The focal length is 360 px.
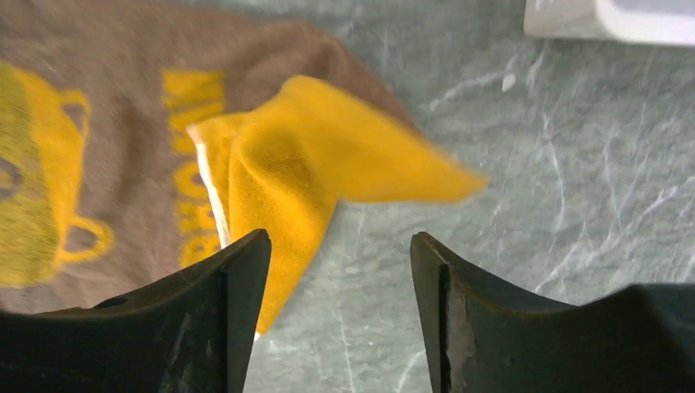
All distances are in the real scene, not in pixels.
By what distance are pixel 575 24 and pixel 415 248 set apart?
0.431 ft

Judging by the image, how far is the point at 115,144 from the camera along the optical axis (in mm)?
232

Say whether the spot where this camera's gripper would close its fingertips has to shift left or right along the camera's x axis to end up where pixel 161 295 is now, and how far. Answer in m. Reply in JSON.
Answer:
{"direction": "left", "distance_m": 0.038}

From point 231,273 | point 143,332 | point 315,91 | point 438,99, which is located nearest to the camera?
point 143,332

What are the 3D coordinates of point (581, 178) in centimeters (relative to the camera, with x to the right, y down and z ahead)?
(15.6, -1.1, 24.1)

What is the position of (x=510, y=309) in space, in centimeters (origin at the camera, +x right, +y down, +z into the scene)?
(2.9, 2.1, 6.5)

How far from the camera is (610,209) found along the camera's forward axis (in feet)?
0.810

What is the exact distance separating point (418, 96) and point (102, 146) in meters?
0.209

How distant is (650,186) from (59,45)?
0.398m

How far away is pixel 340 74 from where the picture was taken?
0.728ft

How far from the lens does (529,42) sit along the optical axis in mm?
219

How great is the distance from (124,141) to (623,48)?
1.065 feet

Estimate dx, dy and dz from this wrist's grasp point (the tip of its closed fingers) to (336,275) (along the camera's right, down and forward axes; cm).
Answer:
(-0.7, 4.0, 11.0)

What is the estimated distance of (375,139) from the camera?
213mm

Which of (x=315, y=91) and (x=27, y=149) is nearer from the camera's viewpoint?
(x=315, y=91)

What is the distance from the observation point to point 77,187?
9.39 inches

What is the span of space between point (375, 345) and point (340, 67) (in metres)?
0.205

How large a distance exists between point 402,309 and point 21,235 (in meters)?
0.279

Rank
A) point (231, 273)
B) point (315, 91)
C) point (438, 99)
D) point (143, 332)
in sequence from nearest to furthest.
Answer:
1. point (143, 332)
2. point (231, 273)
3. point (315, 91)
4. point (438, 99)

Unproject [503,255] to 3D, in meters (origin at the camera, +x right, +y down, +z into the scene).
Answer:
(0.108, 0.044, 0.256)

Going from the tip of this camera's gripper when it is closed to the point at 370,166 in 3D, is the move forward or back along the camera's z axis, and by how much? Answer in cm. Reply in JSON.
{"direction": "forward", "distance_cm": 7.2}

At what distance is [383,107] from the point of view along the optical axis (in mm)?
226

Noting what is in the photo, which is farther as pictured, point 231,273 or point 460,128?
point 460,128

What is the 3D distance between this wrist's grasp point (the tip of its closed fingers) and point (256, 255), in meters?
0.036

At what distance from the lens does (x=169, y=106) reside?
22.7cm

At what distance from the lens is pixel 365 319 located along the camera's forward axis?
0.881ft
